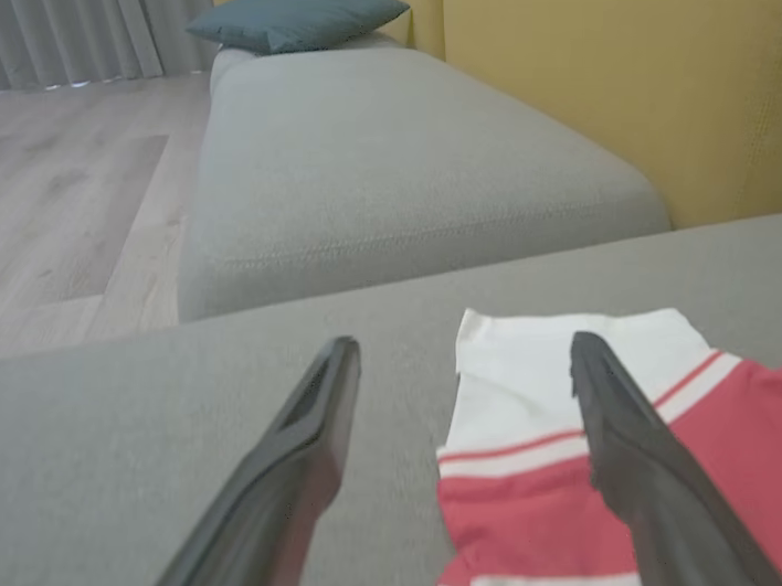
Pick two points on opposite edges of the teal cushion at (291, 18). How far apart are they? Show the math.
Physical size ≈ 62.6 cm
Opposite edges: (192, 33), (404, 3)
Size in pixels = sqrt((404 - 192)^2 + (33 - 3)^2) = 214 px
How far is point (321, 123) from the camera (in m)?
0.762
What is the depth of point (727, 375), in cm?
26.6
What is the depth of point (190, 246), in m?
0.556
